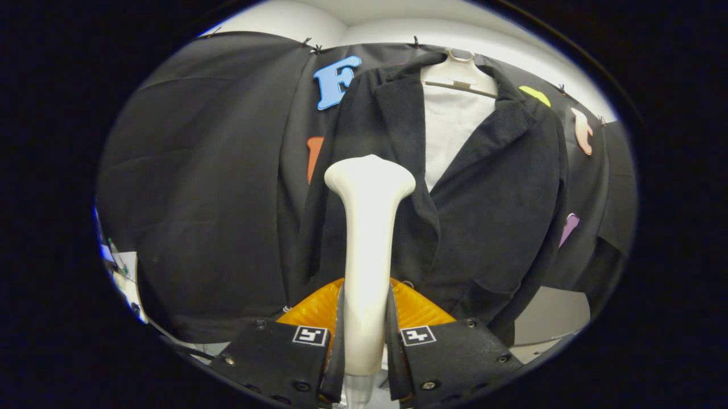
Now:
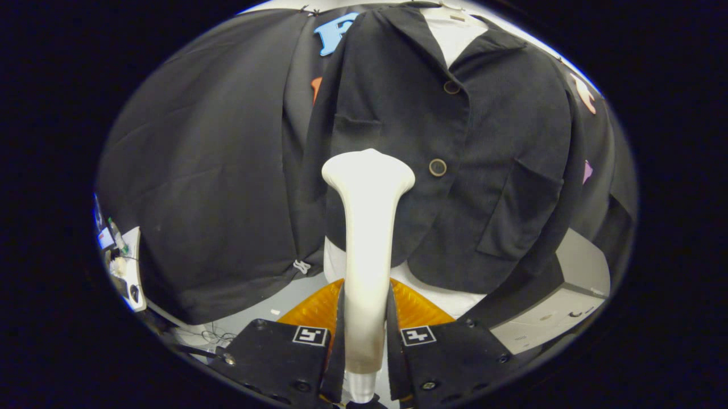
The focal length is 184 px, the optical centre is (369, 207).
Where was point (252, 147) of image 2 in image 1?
[249, 204]
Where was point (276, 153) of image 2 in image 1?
[271, 211]
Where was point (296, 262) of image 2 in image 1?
[285, 308]
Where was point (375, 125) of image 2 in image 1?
hidden
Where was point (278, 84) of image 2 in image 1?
[276, 139]
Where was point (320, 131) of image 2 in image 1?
[310, 232]
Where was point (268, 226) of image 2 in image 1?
[261, 276]
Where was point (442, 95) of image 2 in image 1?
[422, 226]
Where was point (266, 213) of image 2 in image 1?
[259, 264]
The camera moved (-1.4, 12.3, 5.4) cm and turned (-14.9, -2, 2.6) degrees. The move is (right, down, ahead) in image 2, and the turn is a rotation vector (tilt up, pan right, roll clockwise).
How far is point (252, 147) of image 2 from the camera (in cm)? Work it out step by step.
In image 1: (249, 204)
Lens distortion: too large to triangulate
Depth: about 63.0 cm
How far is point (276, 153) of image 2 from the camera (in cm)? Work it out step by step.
In image 1: (271, 211)
Lens distortion: too large to triangulate
Depth: about 73.4 cm
